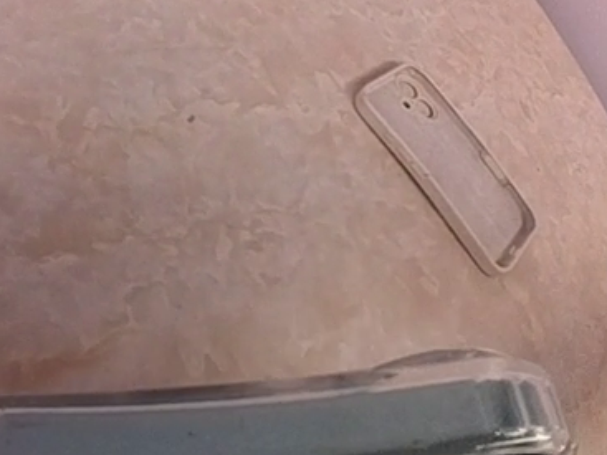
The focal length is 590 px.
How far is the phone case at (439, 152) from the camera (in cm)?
40.6
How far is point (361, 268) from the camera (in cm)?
31.1
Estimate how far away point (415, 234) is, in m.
0.340
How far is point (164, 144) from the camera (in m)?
0.290
